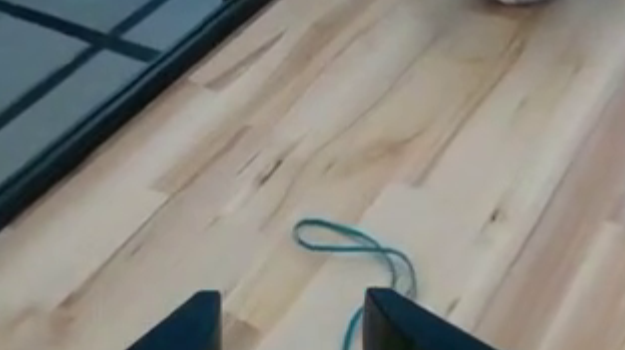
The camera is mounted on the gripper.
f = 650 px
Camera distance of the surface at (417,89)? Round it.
I'd estimate 54 centimetres.

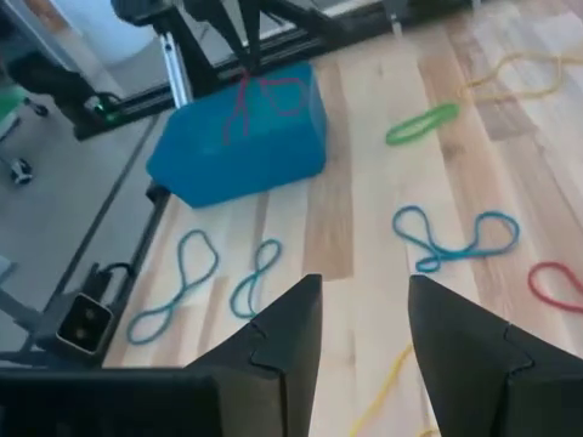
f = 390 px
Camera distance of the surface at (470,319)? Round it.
I'd estimate 7 centimetres.

